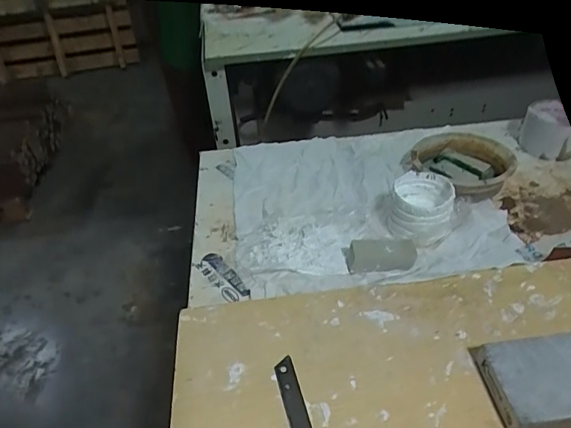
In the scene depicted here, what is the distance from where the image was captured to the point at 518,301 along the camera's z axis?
43.5 centimetres

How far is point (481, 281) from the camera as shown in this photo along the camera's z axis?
0.46 m

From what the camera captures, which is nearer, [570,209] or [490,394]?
[490,394]

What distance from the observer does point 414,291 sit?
0.45 metres

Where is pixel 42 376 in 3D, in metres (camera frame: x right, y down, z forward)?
(-0.804, 0.539, 1.474)

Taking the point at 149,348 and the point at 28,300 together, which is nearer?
the point at 149,348

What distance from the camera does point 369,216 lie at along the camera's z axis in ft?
1.80

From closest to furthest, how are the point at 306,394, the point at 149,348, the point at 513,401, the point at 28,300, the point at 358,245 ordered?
1. the point at 513,401
2. the point at 306,394
3. the point at 358,245
4. the point at 149,348
5. the point at 28,300

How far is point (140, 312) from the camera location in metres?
1.64

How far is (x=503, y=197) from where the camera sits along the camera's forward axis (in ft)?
1.88

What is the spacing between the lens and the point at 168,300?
5.599 ft

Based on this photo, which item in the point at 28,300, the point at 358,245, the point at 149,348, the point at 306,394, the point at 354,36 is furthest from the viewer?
the point at 28,300

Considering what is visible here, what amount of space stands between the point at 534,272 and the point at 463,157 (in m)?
0.21

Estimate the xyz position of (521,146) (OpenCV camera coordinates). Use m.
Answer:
(0.353, -0.101, 0.667)

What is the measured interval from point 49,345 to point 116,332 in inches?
8.77

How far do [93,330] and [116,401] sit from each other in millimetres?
320

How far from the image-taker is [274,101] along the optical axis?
39.14 inches

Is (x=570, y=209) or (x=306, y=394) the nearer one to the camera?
(x=306, y=394)

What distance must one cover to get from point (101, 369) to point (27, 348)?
289 millimetres

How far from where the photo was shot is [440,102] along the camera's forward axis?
160.1cm

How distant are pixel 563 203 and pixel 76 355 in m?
1.53

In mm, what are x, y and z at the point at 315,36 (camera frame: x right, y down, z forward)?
(69, -410, 1030)

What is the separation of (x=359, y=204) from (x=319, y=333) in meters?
0.19
